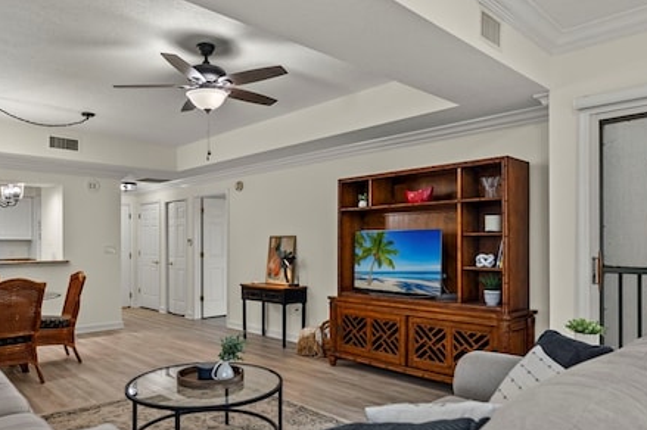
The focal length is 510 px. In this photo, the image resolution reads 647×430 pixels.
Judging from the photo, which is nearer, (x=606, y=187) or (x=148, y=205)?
(x=606, y=187)

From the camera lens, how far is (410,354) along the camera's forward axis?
176 inches

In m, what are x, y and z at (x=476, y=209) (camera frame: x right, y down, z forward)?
(1.36, -0.04, 4.67)

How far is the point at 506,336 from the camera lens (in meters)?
3.94

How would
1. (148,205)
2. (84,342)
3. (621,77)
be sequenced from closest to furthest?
(621,77), (84,342), (148,205)

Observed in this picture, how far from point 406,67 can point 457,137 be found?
185 cm

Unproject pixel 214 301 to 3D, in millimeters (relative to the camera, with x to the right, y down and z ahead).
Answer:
(-1820, 1439, 8355)

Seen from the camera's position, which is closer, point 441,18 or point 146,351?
point 441,18

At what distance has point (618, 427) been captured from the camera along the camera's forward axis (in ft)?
3.24

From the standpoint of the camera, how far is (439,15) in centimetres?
266

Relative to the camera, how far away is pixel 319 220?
6085mm

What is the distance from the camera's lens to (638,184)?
11.4ft

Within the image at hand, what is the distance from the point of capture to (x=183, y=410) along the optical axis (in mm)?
2392

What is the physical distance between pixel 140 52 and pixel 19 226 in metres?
5.87

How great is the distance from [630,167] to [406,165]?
2.15 m

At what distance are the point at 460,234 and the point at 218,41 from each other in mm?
2477

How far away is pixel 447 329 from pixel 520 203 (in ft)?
3.88

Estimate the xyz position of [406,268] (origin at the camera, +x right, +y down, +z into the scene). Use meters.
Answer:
(0.76, 0.51, 4.83)

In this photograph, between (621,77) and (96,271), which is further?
(96,271)

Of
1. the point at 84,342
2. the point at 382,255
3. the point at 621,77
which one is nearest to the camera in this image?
the point at 621,77

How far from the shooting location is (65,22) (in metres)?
3.20

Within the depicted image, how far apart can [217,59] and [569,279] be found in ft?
9.83

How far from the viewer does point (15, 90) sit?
14.7 feet
